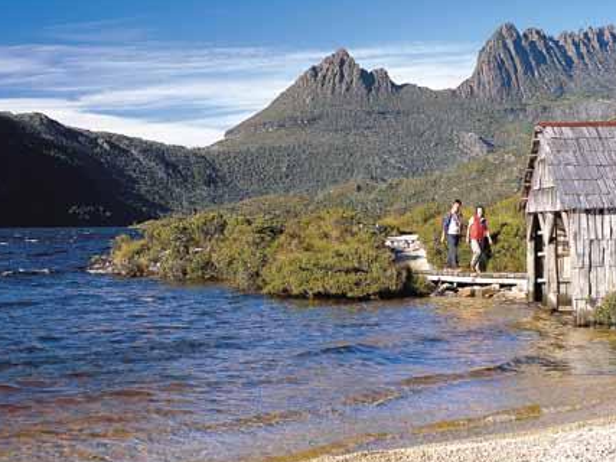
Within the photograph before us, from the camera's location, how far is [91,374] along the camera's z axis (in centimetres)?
1570

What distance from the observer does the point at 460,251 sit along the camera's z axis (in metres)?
29.2

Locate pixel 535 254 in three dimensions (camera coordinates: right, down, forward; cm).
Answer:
(591, 62, 2381)

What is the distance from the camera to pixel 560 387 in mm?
13081

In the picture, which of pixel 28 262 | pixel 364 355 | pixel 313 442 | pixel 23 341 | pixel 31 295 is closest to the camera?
pixel 313 442

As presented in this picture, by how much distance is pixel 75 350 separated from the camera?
1846 cm

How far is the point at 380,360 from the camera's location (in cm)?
1616

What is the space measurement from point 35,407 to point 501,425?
6.50 meters

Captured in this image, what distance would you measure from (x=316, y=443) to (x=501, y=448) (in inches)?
87.7

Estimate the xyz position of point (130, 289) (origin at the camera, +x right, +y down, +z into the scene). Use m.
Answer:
(-6.07, 2.00, 31.98)

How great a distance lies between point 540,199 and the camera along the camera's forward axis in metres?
20.8

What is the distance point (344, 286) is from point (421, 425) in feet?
48.9

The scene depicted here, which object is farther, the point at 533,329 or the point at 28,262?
the point at 28,262

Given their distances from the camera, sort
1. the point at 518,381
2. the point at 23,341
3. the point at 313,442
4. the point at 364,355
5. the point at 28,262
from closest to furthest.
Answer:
the point at 313,442 → the point at 518,381 → the point at 364,355 → the point at 23,341 → the point at 28,262

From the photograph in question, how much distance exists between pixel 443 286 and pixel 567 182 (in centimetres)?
808

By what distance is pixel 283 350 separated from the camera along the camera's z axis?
17605 mm

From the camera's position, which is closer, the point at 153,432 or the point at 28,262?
the point at 153,432

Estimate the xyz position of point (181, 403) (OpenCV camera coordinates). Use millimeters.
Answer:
(-1770, 2410, 13026)

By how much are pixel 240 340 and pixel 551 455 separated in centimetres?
1108

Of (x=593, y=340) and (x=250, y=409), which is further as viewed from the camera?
(x=593, y=340)

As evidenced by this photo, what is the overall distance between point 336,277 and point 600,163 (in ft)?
30.1

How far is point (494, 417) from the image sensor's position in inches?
449

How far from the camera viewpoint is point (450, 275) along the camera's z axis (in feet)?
86.7
